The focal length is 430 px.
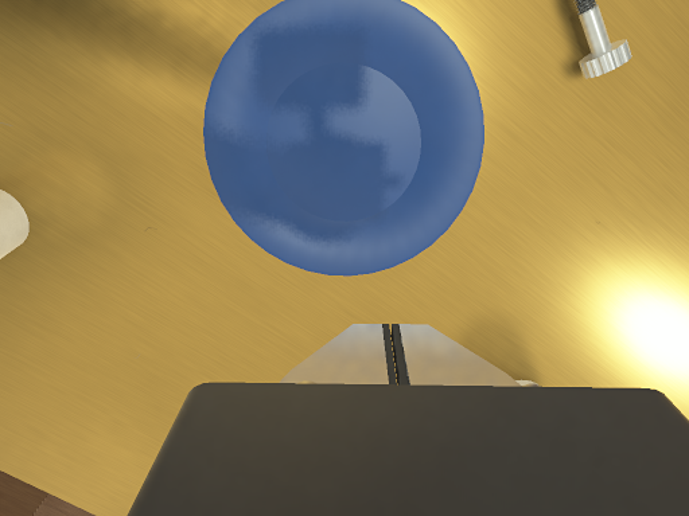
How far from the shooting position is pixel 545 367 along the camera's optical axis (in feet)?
1.328

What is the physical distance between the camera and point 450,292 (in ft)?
1.237

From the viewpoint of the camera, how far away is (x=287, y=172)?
33.6cm

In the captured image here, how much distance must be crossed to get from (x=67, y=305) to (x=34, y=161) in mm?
130

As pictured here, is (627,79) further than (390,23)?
Yes

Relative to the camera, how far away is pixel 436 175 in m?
0.328

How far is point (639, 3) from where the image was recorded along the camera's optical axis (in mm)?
290

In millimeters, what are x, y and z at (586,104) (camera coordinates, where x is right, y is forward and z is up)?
(177, 315, 113)

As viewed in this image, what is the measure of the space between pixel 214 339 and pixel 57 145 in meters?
0.205

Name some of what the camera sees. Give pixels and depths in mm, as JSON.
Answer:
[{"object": "plate", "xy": [343, 133], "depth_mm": 324}, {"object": "bolt", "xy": [599, 42], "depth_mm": 282}]

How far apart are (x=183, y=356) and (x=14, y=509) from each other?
1.811 metres

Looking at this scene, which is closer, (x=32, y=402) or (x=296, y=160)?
(x=296, y=160)

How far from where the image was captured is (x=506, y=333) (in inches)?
15.43

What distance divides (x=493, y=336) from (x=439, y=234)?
4.75 inches

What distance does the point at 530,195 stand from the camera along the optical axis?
13.48 inches

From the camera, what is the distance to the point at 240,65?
0.983 ft

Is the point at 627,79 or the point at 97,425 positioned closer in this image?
the point at 627,79

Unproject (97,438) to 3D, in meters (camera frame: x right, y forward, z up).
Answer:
(-0.260, 0.454, -0.191)
